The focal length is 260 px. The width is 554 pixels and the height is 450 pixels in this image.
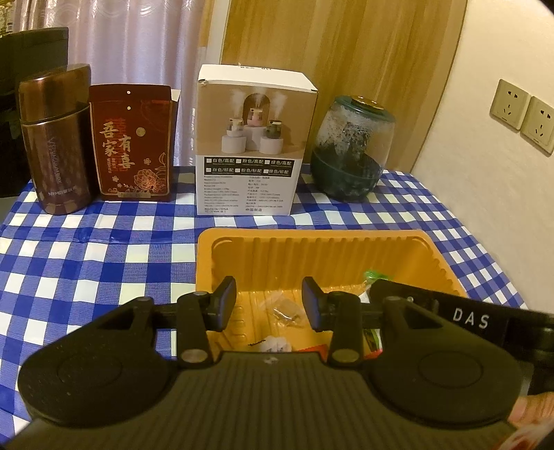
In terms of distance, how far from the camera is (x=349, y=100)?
0.363 metres

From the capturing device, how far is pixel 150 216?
32.2 cm

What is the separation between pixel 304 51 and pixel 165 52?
908 mm

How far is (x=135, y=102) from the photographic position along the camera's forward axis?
25.0 centimetres

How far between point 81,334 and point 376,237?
277 mm

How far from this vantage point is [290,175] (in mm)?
331

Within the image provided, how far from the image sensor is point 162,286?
0.812ft

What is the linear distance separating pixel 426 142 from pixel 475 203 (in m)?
0.208

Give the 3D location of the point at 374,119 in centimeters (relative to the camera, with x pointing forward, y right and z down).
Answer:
(34.0, 15.3, -14.8)

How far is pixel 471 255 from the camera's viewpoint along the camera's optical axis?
38.5 cm

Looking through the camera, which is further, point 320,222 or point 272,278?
point 320,222

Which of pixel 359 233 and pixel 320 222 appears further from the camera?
pixel 320 222

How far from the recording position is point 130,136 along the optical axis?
0.906ft

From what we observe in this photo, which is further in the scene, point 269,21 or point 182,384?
point 269,21

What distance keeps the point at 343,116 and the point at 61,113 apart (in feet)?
1.276

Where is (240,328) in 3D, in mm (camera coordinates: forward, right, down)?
(233, -29, 105)

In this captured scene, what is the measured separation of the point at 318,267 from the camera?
0.271 metres
